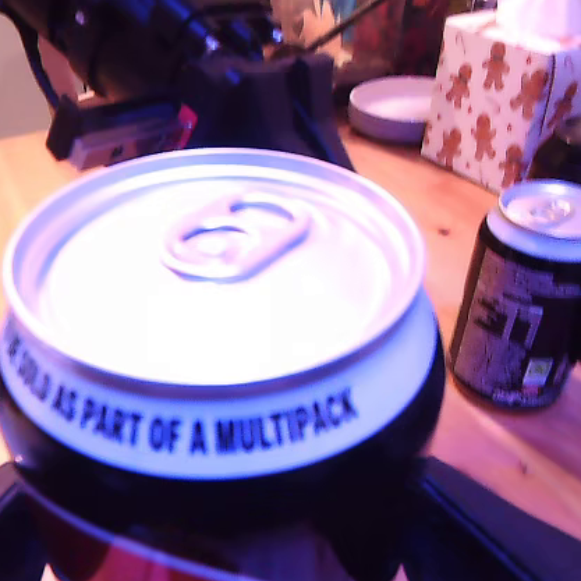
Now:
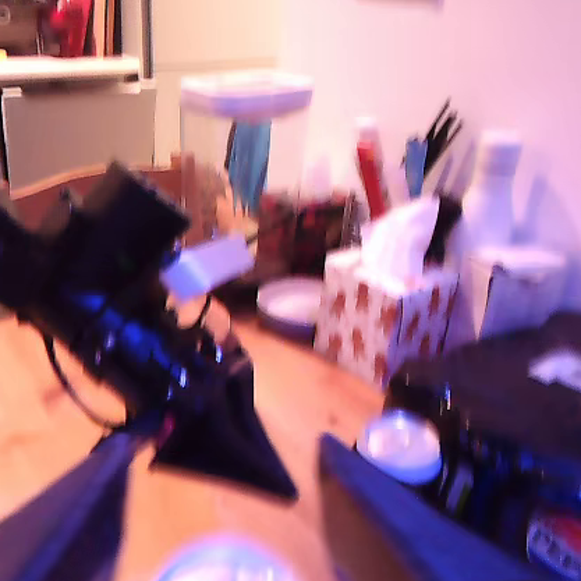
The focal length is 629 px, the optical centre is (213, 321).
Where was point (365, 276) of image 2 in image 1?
[501, 37]
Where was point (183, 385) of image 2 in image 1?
[210, 50]
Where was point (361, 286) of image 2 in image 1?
[495, 49]
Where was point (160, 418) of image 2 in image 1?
[178, 108]
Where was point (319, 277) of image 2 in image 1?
[432, 73]
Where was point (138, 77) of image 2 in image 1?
out of view
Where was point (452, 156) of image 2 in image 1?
out of view
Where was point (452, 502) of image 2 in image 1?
out of view
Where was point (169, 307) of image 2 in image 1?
out of view
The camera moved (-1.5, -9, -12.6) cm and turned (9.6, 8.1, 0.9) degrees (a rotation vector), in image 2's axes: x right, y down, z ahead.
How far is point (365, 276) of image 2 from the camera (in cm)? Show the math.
In image 1: (501, 37)
Lens distortion: small
Without the rotation = (501, 37) rotated by (-9.6, -8.1, -0.9) degrees = (383, 163)
Shift in y = 163 - 276 = -113 px
Pixels from centre = 163 - 321 = -158 px
Depth = (focal length · move down - pixels from centre · move ahead) / shift = (629 · (-9) - (-158) · (-12.6)) / (-113) = (-5661 - 1990.8) / (-113) = -7651.8 / (-113) = 67.7 cm
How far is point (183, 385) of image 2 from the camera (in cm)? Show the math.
In image 1: (210, 50)
Lens distortion: small
Without the rotation = (210, 50) rotated by (-9.6, -8.1, -0.9) degrees = (120, 166)
Shift in y = 166 - 385 = -219 px
Pixels from centre = 166 - 321 = -155 px
Depth = (focal length · move down - pixels from centre · move ahead) / shift = (629 · (-9) - (-155) · (-12.6)) / (-219) = (-5661 - 1953) / (-219) = -7614 / (-219) = 34.8 cm
